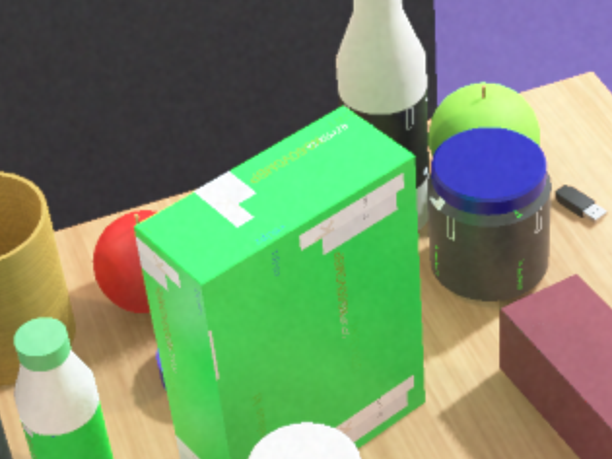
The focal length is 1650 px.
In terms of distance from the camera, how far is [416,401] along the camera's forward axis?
1057mm

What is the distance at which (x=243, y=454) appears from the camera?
0.963 m

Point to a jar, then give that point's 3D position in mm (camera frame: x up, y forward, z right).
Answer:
[488,214], at (9, 1069, 118)

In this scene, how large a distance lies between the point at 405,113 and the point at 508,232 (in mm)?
107

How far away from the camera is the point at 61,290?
1.098 metres

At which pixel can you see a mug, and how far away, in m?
[4, 282], 1.045 m

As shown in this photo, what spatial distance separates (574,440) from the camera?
1018 mm

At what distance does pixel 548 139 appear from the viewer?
1.246 m

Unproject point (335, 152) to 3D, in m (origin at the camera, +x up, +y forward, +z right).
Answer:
(0.043, 0.929, 0.016)

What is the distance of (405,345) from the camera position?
101.4cm

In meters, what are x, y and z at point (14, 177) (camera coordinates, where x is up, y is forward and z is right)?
(0.034, 1.089, -0.193)

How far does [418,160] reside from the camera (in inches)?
44.94

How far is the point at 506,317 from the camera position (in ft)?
3.410
